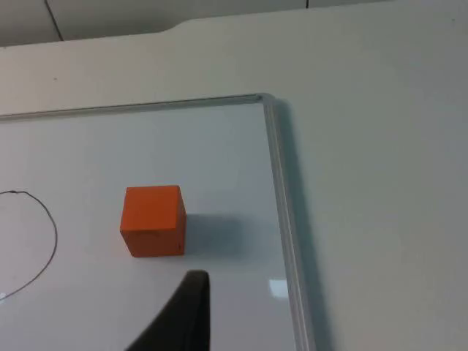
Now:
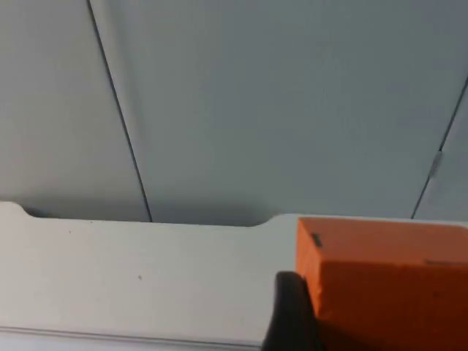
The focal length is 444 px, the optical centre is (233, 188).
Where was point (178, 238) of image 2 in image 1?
[89, 47]
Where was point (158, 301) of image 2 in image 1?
[71, 90]
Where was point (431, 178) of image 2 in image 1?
out of view
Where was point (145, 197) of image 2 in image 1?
[53, 21]
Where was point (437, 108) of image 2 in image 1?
out of view
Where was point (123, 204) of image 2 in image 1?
[34, 33]
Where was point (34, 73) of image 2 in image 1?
out of view
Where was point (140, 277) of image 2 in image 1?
[52, 77]
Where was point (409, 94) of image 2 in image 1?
out of view
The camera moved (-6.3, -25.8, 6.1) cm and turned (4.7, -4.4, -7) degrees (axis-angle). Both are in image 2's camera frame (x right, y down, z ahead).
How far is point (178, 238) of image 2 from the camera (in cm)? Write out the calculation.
Match in image 1: (89, 47)
Lens distortion: small
With the camera's turn undone = (89, 47) rotated by (-4.7, 4.4, 7) degrees = (144, 75)
Shift in y = 75 − 238 = -163 px
Pixels from centre = 75 − 188 = -113 px
Depth = (focal length × move down − pixels from centre × move ahead) ÷ shift = (444 × (-25.8) − (-113) × 6.1) ÷ (-163) = (-11455.2 − (-689.3)) ÷ (-163) = -10765.9 ÷ (-163) = 66.0 cm
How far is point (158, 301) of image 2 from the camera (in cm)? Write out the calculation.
Match in image 1: (71, 90)
Lens distortion: small
With the camera's turn undone = (71, 90) rotated by (-4.7, 4.4, 7) degrees = (121, 113)
Shift in y = 113 − 301 = -188 px
Pixels from centre = 113 − 188 = -75 px
Depth = (focal length × move down − pixels from centre × move ahead) ÷ shift = (444 × (-25.8) − (-75) × 6.1) ÷ (-188) = (-11455.2 − (-457.5)) ÷ (-188) = -10997.7 ÷ (-188) = 58.5 cm
